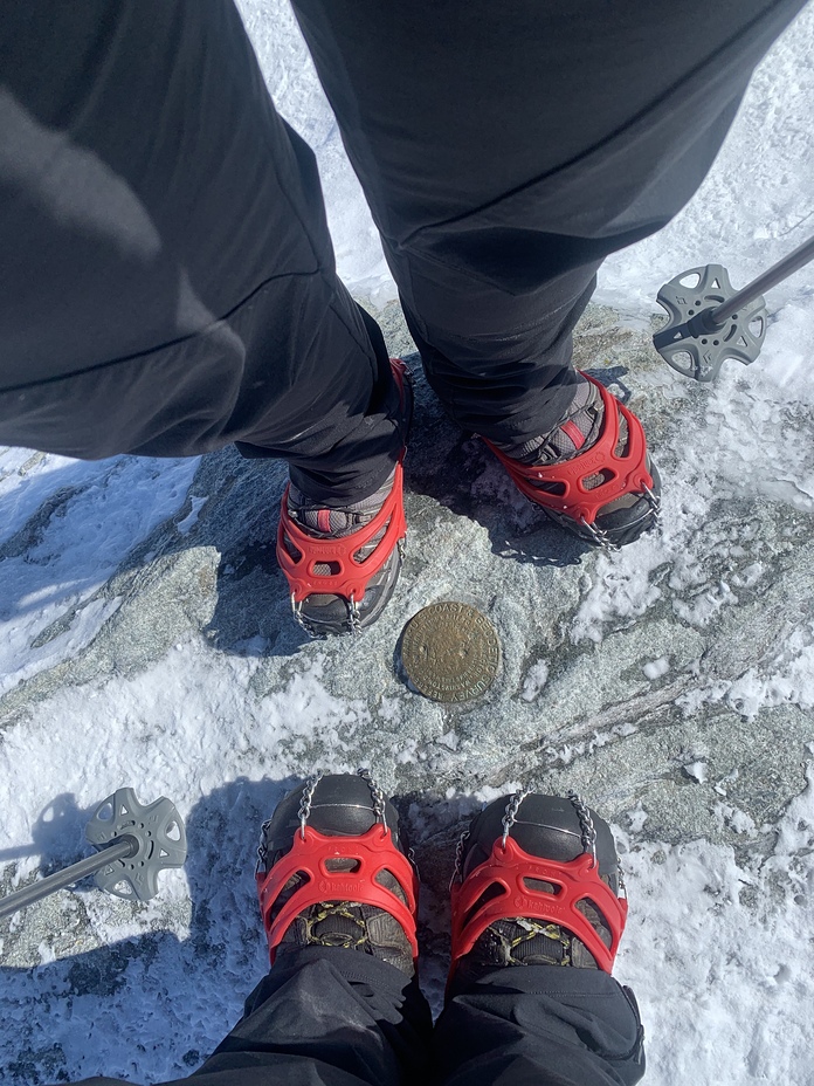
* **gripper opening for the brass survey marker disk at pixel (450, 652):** 9.2 cm.
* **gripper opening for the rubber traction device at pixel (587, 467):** 10.8 cm.
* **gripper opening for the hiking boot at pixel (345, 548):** 10.6 cm.
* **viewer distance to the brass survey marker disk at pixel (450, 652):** 83.6 cm.
